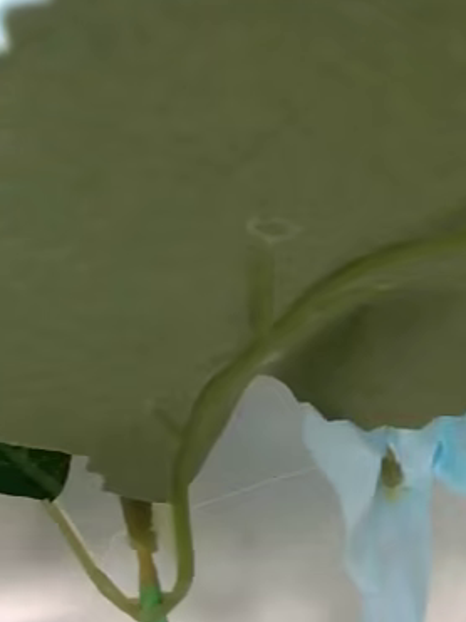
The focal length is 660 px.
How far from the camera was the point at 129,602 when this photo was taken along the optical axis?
0.135 metres

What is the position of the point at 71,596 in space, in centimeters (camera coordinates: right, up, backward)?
(-3.2, -5.6, -13.3)

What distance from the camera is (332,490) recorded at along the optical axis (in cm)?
14.4

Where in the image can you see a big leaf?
[317,210]

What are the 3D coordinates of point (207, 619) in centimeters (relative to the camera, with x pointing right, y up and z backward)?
(-0.5, -6.4, -13.7)

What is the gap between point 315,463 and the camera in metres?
0.144

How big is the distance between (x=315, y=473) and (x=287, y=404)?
16 millimetres

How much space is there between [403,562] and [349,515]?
1.7 centimetres

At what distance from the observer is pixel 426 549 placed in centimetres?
14.6

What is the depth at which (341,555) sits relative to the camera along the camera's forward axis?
14.3 cm

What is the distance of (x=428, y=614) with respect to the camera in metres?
0.145

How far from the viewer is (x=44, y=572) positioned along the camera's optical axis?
0.133 meters

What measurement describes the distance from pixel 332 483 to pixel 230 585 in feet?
0.100

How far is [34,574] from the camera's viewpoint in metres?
0.132
